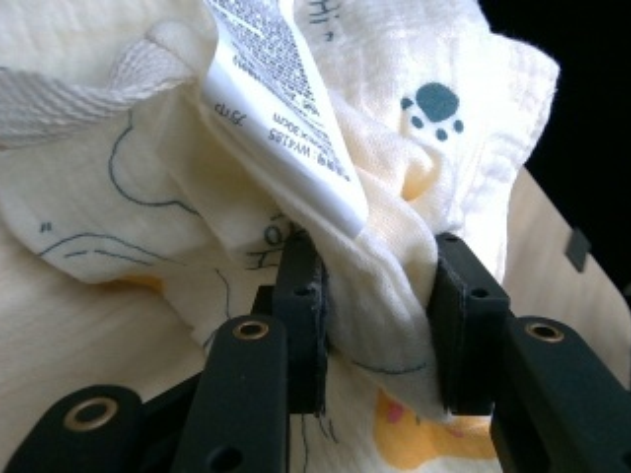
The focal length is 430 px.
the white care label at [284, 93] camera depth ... 8.5 centimeters
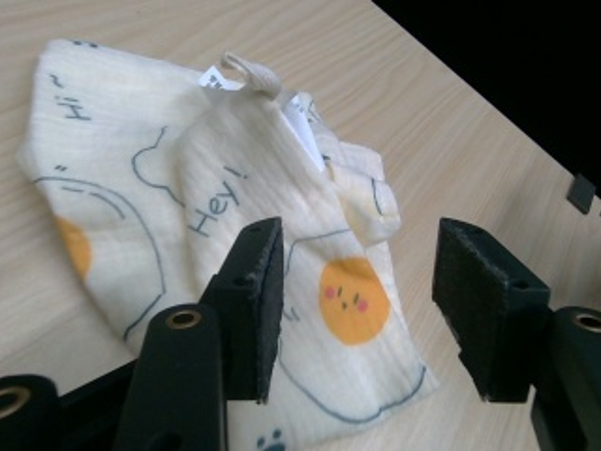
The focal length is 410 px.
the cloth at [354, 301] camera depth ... 16.6 centimeters
